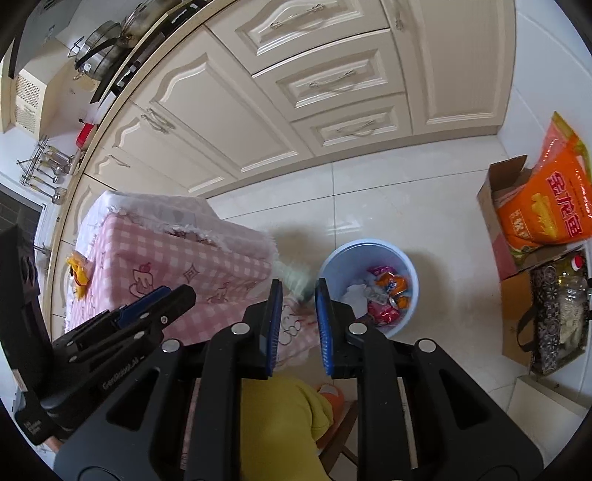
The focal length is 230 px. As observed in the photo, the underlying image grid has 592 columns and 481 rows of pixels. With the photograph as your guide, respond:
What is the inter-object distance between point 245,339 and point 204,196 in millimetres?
1323

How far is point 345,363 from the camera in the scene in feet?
0.219

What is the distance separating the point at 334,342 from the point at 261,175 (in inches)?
41.47

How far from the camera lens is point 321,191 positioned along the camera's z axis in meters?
0.945

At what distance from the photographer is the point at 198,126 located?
0.724 meters

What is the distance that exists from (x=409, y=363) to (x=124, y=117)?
1.007 meters

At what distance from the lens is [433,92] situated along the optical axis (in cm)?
52.9

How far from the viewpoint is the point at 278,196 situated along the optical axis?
104.9 cm

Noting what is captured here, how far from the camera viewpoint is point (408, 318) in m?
0.415

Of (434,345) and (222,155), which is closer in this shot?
(434,345)

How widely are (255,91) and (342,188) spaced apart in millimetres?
504

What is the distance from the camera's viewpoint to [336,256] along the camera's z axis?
552 mm

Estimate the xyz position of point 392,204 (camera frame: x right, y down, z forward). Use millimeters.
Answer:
(345, -87, 785)

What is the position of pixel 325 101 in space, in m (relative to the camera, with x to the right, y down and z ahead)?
(0.087, -0.391, 0.629)

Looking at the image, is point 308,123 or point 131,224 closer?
point 131,224

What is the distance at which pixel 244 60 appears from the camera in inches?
19.16

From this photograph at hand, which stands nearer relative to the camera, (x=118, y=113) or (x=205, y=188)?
(x=118, y=113)

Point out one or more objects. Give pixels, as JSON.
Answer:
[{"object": "yellow wrapper", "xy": [80, 272]}]
